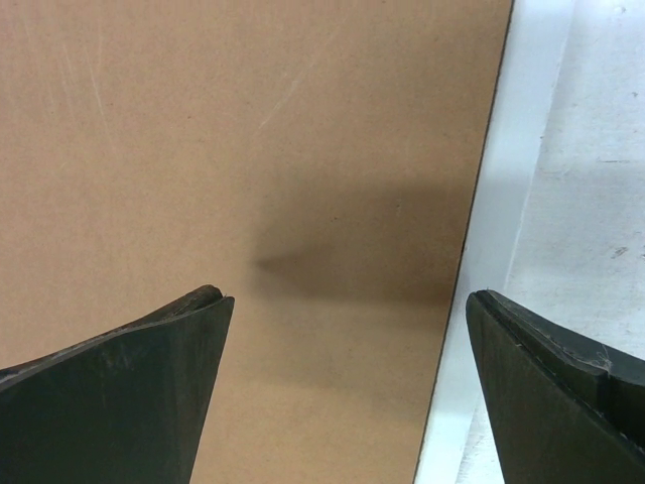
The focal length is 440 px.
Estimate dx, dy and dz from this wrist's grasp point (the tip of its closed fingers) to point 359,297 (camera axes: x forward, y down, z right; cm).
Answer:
(2.6, 0.4, 0.7)

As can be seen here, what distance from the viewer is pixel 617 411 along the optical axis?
0.06m

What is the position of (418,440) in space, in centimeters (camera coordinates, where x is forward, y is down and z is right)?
(19.0, 8.7, 4.3)

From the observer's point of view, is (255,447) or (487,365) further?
(255,447)

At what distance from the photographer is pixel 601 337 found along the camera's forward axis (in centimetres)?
17.7

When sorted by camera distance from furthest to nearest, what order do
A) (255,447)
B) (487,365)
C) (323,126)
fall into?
(255,447) > (323,126) > (487,365)

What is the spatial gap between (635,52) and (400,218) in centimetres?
9.9

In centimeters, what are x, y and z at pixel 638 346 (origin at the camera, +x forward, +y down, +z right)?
(17.4, 4.4, 13.3)

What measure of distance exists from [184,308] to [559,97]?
0.478ft

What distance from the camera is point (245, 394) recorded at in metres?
0.20

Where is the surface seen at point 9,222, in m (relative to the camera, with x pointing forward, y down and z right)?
(0.211, -0.009, -0.144)

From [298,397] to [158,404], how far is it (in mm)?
100

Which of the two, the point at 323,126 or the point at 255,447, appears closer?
the point at 323,126

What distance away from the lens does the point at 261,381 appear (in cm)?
19.2

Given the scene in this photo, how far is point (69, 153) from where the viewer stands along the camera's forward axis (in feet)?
0.62

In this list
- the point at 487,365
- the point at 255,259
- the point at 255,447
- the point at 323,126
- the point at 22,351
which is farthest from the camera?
the point at 22,351

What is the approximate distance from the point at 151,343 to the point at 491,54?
131 mm

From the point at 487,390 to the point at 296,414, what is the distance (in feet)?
0.32

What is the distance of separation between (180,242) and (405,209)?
0.312ft

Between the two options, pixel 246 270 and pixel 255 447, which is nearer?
pixel 246 270

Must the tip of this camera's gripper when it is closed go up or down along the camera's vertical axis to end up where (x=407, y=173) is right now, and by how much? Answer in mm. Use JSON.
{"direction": "up", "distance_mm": 42}

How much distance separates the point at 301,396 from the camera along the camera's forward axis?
0.631 feet

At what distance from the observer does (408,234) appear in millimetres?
162

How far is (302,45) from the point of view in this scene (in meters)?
0.15

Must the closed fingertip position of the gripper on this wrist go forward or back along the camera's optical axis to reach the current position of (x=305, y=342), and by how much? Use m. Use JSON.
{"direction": "forward", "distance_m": 0.035}

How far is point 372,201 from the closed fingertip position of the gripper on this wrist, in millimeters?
37

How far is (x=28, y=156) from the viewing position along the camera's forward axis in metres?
0.20
